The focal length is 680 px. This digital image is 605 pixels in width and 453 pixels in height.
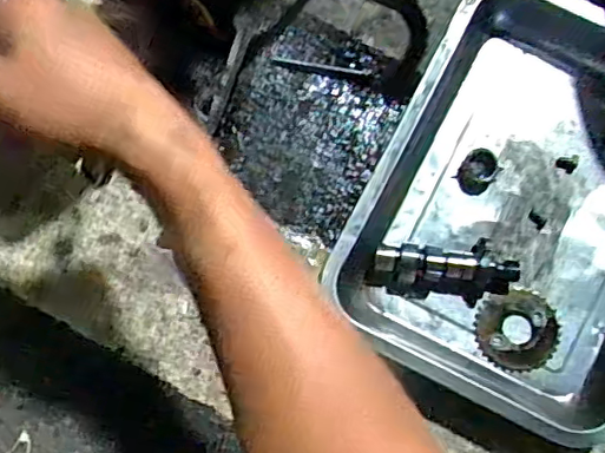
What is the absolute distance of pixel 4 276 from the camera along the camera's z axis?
0.55 m

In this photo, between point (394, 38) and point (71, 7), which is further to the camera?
point (394, 38)

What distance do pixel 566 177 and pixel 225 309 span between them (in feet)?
1.10

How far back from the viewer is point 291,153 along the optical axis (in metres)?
0.55

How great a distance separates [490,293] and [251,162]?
0.21 meters

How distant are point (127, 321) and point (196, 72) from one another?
20.8cm

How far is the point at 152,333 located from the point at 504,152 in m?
0.31

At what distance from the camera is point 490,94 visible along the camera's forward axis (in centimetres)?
53.9

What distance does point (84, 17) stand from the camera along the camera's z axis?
34.3 centimetres

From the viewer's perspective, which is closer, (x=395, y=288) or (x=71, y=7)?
(x=71, y=7)

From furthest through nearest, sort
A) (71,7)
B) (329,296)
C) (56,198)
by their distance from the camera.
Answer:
(56,198) → (329,296) → (71,7)

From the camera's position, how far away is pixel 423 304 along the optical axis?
52.1 cm

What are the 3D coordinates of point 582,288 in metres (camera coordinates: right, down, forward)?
(0.215, 0.048, 0.514)

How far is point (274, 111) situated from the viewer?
22.00 inches

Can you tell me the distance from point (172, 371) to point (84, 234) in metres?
0.13

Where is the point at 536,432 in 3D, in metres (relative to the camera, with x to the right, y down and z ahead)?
(0.172, 0.151, 0.487)

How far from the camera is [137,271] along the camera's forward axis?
1.794ft

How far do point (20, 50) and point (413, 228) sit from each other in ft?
1.03

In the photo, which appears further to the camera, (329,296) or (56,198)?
(56,198)

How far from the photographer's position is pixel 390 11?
0.56m

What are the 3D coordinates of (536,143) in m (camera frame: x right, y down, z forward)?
(0.184, -0.065, 0.536)

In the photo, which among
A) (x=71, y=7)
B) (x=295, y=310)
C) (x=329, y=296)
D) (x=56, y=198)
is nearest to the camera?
(x=295, y=310)

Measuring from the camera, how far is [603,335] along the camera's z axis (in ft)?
1.63
